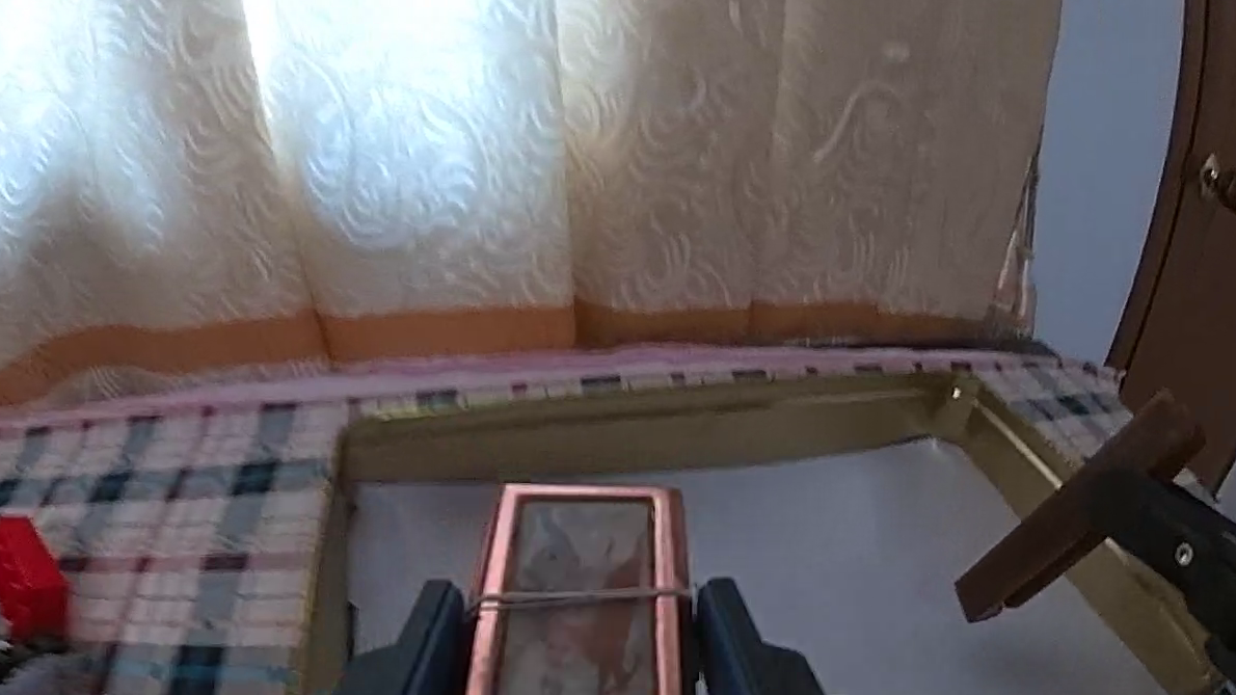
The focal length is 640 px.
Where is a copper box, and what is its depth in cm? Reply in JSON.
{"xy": [571, 660], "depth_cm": 10.0}
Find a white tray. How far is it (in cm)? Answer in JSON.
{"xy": [858, 556], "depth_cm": 23.1}
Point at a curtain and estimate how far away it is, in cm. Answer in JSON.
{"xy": [388, 35], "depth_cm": 23.1}
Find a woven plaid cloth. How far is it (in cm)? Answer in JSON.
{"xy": [203, 493], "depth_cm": 25.5}
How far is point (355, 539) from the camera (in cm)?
22.1
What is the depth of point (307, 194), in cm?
28.2
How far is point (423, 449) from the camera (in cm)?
23.5
